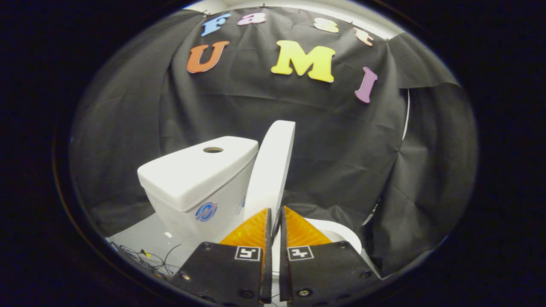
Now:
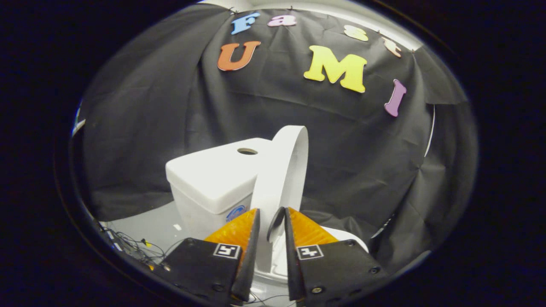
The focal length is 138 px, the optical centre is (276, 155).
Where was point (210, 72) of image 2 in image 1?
[179, 76]
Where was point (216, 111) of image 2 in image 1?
[188, 114]
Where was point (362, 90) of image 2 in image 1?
[331, 80]
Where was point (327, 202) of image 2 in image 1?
[310, 193]
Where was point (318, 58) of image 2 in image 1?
[285, 52]
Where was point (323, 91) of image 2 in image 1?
[291, 84]
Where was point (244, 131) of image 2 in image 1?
[214, 131]
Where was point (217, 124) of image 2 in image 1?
[189, 127]
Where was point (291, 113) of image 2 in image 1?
[261, 108]
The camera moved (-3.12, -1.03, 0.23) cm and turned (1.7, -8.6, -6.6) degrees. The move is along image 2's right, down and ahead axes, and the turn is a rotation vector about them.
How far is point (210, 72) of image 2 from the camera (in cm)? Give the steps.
Match in image 1: (179, 76)
Lens distortion: too large to triangulate
Depth by eye ~ 79.6 cm
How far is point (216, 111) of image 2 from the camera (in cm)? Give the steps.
Match in image 1: (188, 114)
Lens distortion: too large to triangulate
Depth by eye ~ 93.9 cm
